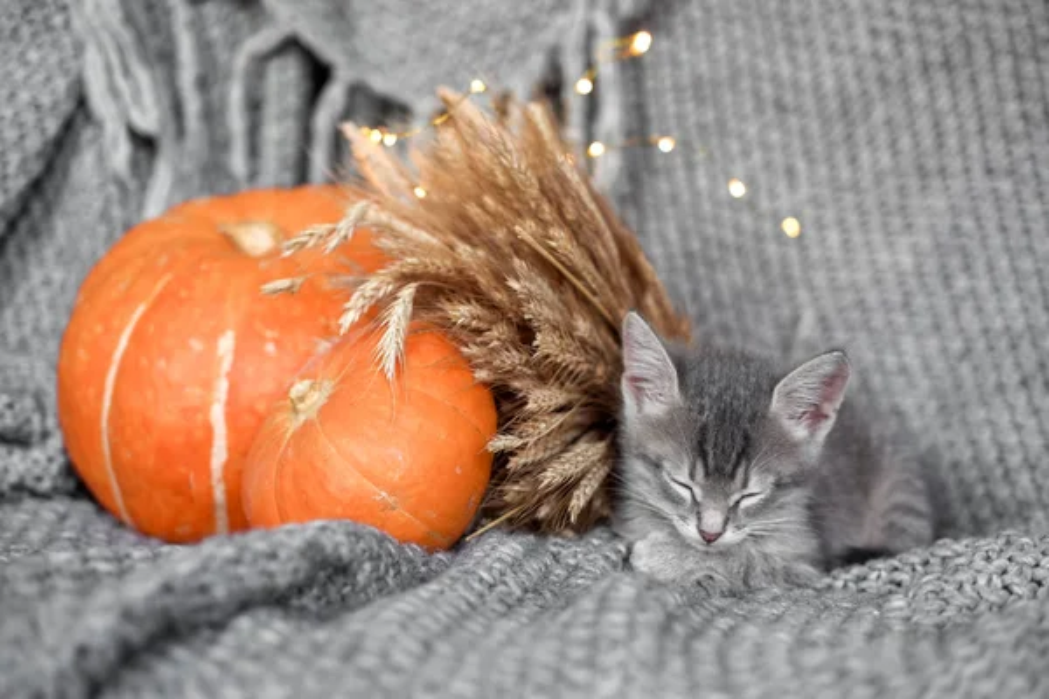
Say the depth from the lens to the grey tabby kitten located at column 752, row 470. Approx. 25.2 inches.
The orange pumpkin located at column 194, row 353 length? Approx. 6.3 inches.
